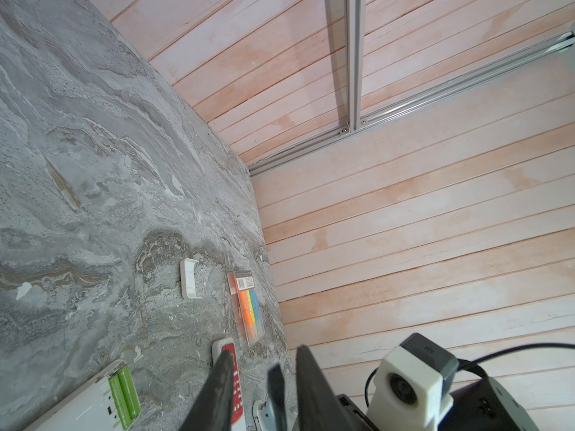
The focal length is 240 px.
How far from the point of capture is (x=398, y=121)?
83.0 centimetres

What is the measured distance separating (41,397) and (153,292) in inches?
5.13

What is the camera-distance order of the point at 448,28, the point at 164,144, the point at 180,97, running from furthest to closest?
the point at 448,28, the point at 180,97, the point at 164,144

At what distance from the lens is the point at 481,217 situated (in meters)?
0.724

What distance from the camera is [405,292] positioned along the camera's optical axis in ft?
2.368

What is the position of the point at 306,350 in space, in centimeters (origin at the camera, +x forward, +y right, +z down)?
(9.0, 0.7, 4.7)

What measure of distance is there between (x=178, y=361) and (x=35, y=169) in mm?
243

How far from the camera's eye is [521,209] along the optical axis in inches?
27.88

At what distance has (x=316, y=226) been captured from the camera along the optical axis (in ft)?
2.677

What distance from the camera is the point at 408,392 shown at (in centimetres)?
16.4

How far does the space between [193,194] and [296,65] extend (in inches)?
14.89

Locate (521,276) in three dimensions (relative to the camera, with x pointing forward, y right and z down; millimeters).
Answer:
(677, 593, 147)

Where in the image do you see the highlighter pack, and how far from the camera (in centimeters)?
(249, 310), 47.5 centimeters

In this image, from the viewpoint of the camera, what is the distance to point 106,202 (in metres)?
0.250

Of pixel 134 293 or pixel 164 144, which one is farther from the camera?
pixel 164 144

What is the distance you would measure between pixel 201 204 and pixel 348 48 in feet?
1.421

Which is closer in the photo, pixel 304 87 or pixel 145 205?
pixel 145 205

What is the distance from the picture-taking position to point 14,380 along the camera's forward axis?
142 millimetres
